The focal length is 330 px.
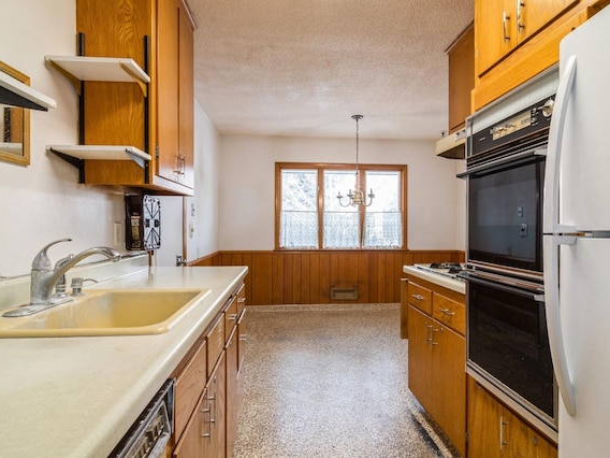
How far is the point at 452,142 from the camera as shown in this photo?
6.48 feet

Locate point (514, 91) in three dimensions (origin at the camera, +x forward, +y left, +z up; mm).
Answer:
(1148, -743, 484)

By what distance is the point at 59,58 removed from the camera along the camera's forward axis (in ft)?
4.37

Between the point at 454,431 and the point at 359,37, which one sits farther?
the point at 359,37

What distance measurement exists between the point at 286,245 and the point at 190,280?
10.8ft

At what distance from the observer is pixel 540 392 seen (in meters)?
1.02

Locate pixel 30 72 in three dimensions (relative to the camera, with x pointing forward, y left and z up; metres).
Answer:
(1.27, 1.00, 0.57)

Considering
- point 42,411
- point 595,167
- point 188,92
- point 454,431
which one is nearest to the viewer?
point 42,411

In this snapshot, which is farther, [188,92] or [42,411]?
[188,92]

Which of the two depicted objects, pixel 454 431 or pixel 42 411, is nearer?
pixel 42 411

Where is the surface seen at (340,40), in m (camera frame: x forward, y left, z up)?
(2.35, -0.26, 1.33)

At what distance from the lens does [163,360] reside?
27.3 inches

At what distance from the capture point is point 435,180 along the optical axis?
5.05m

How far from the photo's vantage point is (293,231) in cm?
499

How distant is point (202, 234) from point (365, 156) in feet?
8.65

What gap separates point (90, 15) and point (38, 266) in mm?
1147

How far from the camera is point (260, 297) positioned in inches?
193

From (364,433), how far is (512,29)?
7.05 ft

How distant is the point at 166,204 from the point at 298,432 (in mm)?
1908

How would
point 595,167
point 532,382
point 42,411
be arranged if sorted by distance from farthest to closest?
1. point 532,382
2. point 595,167
3. point 42,411

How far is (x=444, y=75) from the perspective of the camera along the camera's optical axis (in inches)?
114

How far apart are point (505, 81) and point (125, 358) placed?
58.9 inches

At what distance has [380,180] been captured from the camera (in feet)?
16.7
